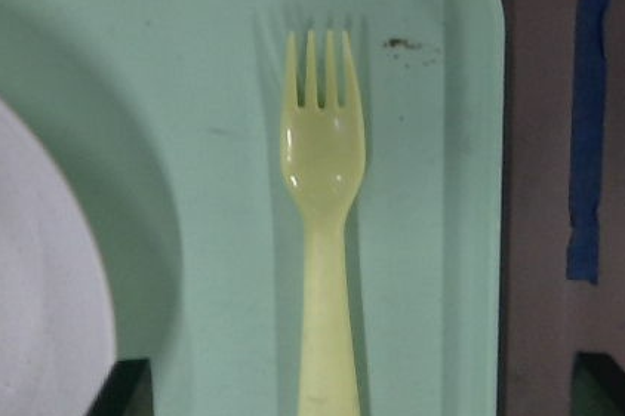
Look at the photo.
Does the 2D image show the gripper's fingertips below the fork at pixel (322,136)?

Yes.

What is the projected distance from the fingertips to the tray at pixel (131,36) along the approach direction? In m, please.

Something like 0.056 meters.

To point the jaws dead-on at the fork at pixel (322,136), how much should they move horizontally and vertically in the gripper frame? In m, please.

Move the gripper 0.007 meters to the left and 0.049 meters up.

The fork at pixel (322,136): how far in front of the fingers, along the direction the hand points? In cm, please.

Approximately 5.4 centimeters.

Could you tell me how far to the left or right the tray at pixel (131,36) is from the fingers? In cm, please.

6.5 centimeters to the left, roughly.

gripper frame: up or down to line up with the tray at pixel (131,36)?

In gripper coordinates, pointing straight at the tray at pixel (131,36) requires the gripper to move up.

